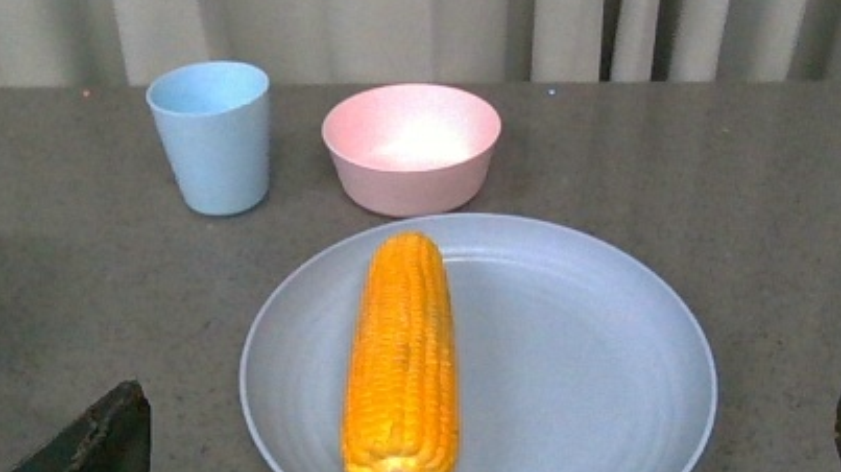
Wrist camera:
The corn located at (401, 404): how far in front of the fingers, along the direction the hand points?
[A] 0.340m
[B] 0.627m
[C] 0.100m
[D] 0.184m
[D] 0.184m
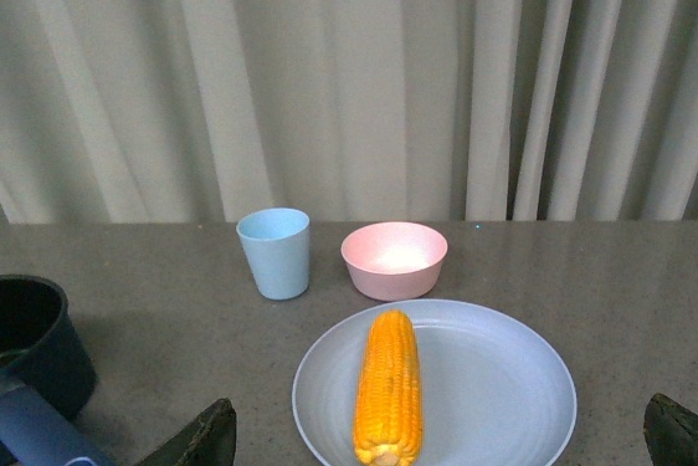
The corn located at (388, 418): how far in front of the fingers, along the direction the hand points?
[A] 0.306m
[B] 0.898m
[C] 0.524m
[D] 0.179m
[D] 0.179m
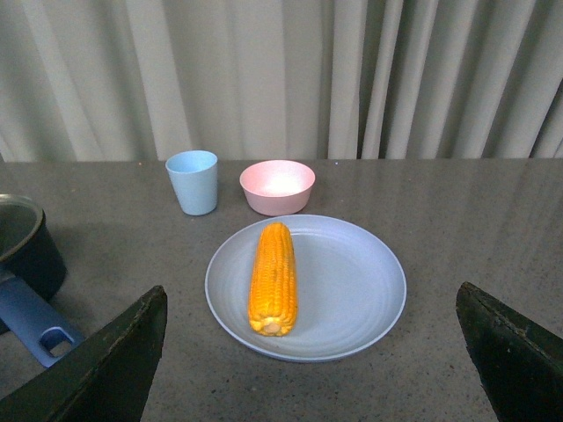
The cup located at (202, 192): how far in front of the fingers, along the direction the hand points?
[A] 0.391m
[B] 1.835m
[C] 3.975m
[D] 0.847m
[A] 0.391m
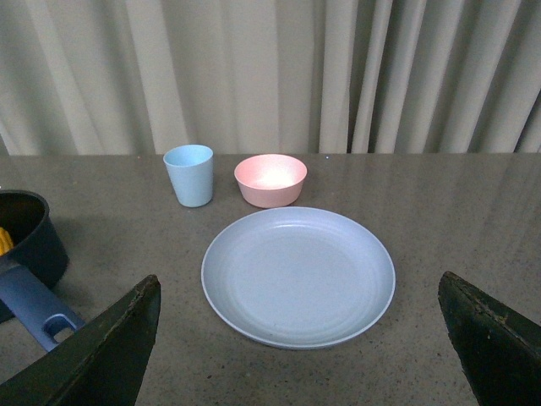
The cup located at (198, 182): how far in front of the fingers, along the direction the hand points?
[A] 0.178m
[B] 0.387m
[B] 0.387m
